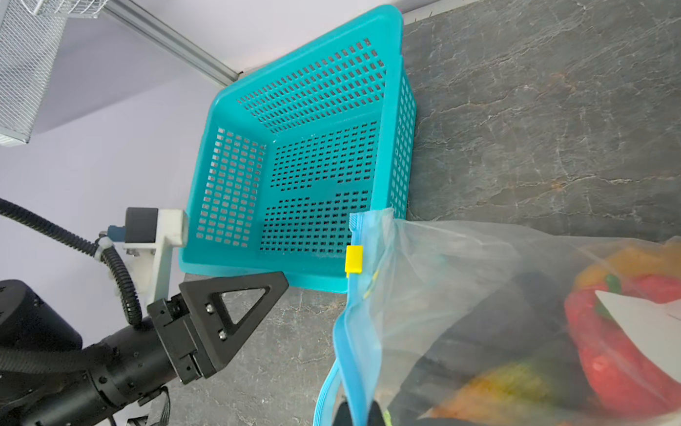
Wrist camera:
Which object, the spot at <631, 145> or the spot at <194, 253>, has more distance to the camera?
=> The spot at <194, 253>
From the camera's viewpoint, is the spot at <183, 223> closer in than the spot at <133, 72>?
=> Yep
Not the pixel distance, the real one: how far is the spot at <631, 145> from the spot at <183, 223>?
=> Approximately 15.2 inches
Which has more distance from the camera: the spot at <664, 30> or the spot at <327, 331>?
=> The spot at <327, 331>
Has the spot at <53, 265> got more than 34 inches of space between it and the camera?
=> Nope
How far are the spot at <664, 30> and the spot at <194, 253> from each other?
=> Approximately 21.6 inches
